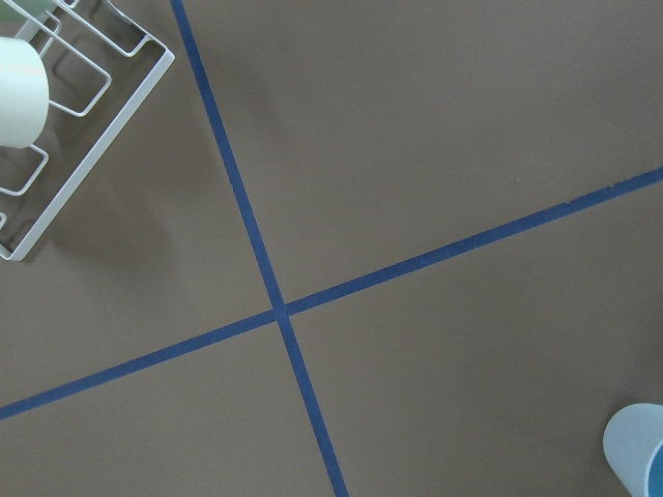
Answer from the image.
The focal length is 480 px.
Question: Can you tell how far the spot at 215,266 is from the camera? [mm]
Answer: The depth is 394 mm.

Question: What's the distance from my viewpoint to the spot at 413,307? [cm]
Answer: I'd estimate 37.0 cm.

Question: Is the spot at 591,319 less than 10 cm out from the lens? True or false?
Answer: false

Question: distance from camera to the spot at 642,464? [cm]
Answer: It's 28.0 cm away.

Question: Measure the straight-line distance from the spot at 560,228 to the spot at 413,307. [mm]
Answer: ~124 mm

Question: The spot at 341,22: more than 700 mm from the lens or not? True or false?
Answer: false

